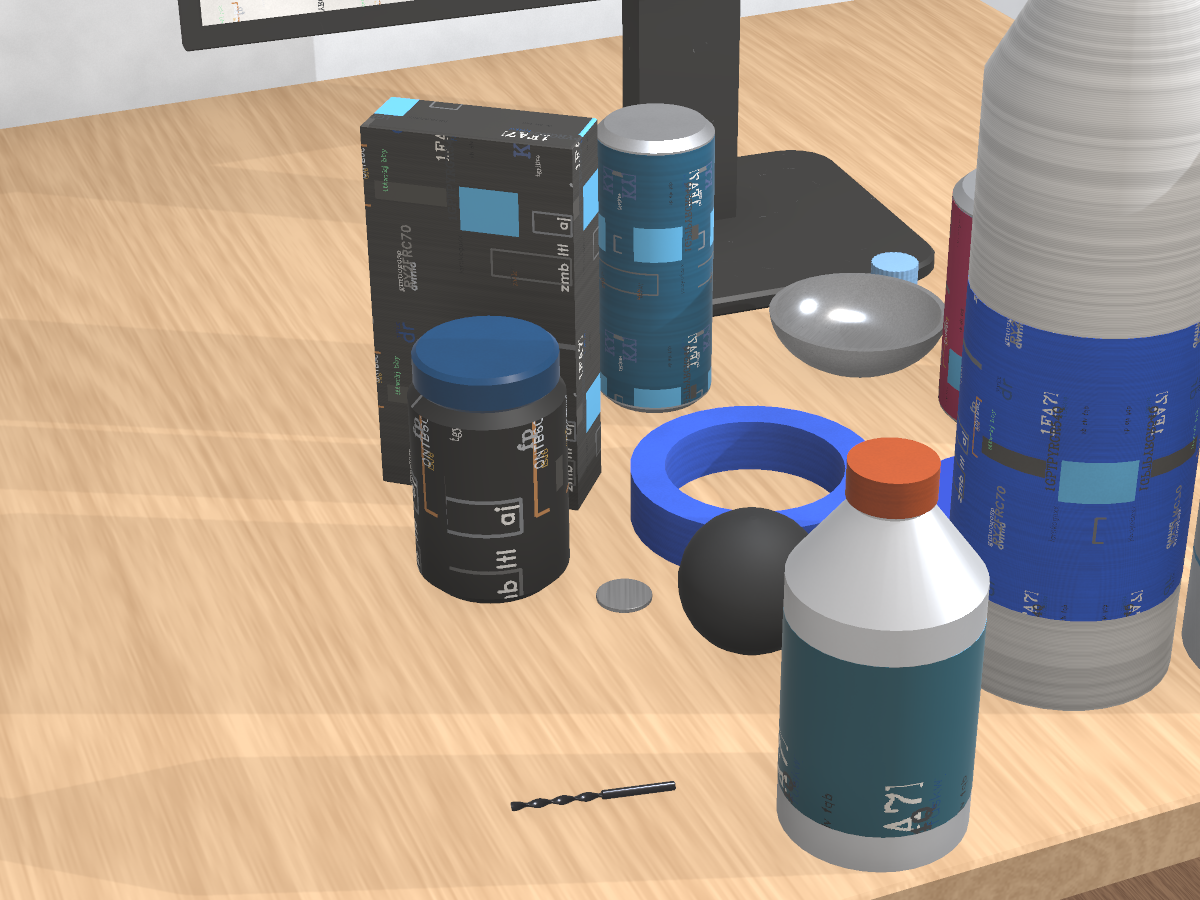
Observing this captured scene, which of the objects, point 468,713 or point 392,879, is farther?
point 468,713

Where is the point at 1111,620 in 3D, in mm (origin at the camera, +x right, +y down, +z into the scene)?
(186, 62, 836)

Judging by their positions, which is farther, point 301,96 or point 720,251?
point 301,96

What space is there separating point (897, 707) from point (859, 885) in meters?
0.070

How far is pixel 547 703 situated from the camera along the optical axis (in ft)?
2.830

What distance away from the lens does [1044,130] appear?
2.470 ft

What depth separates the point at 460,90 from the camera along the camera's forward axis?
1.424 meters

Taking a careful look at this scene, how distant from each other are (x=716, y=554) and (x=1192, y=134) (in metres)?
0.235

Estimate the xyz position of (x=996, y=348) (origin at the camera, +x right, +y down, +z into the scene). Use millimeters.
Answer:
(139, -35, 803)

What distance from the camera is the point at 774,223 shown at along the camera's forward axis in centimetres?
121.9

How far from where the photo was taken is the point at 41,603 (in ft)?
3.037

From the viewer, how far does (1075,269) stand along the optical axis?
76.9cm

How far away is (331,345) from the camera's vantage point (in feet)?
3.682

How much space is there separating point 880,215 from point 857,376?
0.180 meters

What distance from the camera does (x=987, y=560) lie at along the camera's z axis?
0.842m

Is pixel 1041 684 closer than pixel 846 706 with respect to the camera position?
No

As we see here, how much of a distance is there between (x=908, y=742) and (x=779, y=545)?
0.129m
